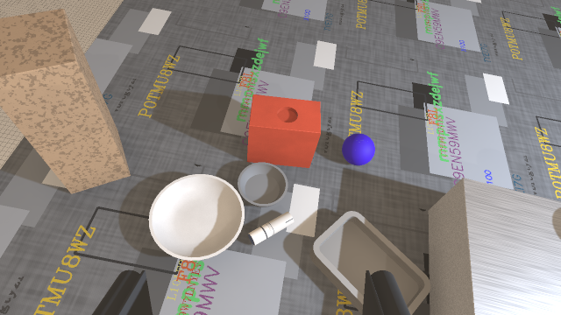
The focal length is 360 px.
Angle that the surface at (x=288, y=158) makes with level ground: 90°
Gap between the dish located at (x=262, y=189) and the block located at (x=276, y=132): 0.4 inches
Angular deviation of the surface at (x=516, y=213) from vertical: 90°
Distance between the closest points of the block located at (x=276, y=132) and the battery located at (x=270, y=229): 2.6 inches
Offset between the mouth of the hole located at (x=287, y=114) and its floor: 0.2 inches
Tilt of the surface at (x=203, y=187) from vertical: 48°
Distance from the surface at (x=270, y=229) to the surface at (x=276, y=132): 4.1 inches
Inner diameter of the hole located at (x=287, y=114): 0.9 inches
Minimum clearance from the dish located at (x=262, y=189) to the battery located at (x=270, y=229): 0.5 inches
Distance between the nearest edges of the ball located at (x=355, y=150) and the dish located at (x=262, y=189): 3.1 inches
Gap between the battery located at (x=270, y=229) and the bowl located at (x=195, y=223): 0.4 inches
